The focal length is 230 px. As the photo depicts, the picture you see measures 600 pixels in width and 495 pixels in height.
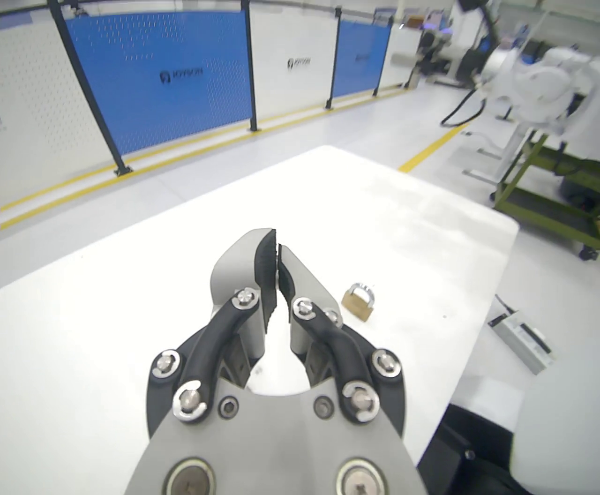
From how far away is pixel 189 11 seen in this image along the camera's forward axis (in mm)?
1580

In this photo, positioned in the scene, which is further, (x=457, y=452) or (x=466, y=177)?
(x=466, y=177)

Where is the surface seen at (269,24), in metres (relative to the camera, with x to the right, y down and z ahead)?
(-0.141, -2.217, 2.074)

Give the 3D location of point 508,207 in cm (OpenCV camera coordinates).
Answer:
(159.3, -30.0, 149.4)

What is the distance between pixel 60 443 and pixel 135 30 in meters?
2.280

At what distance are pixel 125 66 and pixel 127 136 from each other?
0.492 m

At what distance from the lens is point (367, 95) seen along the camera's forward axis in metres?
3.786

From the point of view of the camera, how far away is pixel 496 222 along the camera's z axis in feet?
1.613

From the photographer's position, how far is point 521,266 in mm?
1219

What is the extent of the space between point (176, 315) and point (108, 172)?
2.075m

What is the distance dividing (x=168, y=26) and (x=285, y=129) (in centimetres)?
134.4

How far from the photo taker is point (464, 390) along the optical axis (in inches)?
20.26

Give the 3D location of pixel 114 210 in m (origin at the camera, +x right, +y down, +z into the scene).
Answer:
(-1.150, -0.271, 1.478)

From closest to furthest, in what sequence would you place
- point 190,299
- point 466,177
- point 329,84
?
point 190,299
point 466,177
point 329,84

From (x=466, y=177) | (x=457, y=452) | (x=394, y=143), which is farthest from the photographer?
(x=394, y=143)

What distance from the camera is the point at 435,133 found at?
8.927 feet

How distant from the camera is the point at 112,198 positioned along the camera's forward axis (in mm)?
1556

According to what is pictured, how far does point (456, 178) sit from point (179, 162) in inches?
98.51

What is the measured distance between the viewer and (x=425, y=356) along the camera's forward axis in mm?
294

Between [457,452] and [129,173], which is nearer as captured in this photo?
[457,452]

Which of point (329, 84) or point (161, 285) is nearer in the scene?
point (161, 285)

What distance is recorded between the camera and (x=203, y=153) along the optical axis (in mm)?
2045

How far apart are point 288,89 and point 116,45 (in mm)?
1838
